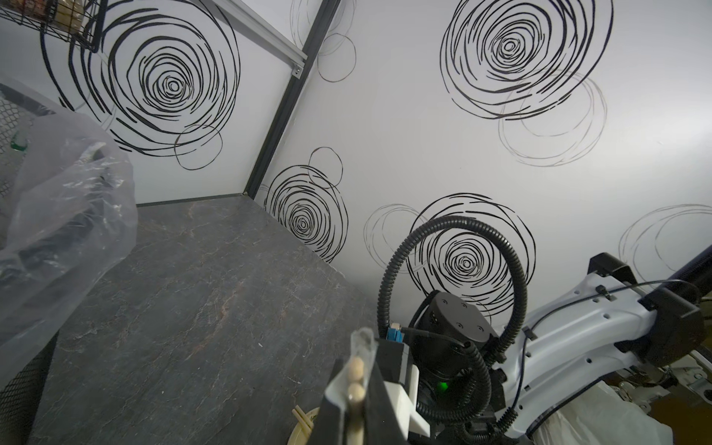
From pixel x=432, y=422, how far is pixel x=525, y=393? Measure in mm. ~243 mm
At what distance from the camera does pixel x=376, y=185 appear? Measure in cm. ~71.0 cm
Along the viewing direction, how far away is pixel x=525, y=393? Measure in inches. ~14.0 in
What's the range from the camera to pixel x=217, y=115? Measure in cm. ~59.4 cm
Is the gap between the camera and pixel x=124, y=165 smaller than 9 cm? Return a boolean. False
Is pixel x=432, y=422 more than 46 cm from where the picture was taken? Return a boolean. False
